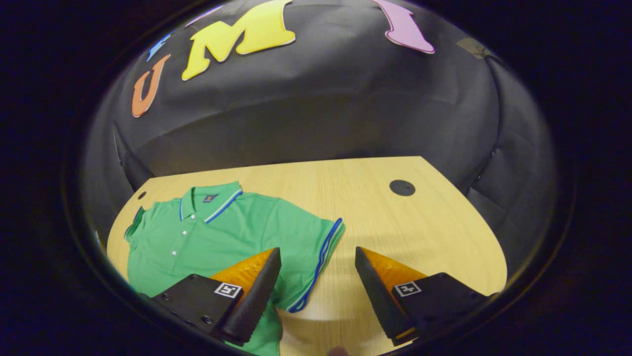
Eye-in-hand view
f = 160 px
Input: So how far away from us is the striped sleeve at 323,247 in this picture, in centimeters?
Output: 19.2 centimeters
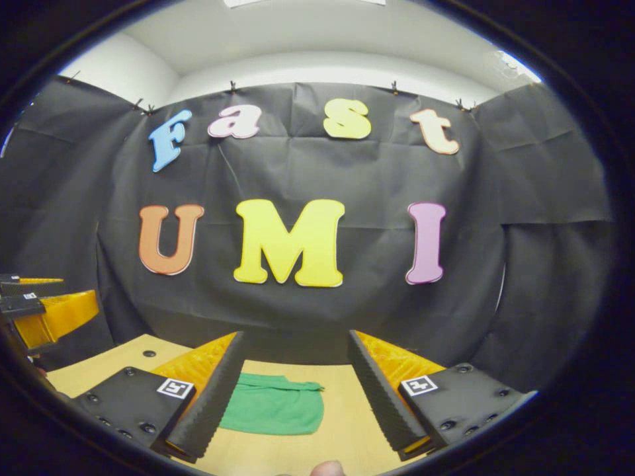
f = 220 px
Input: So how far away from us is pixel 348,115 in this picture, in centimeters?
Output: 79.9 centimeters
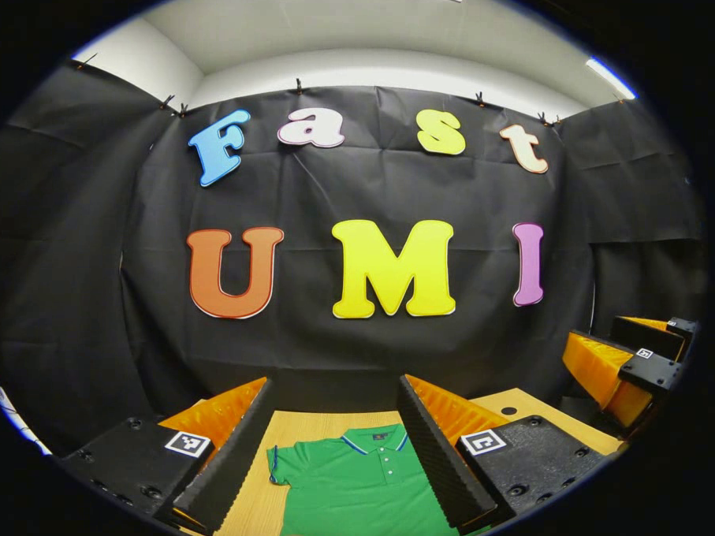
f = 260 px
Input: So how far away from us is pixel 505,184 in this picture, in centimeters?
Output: 73.9 centimeters
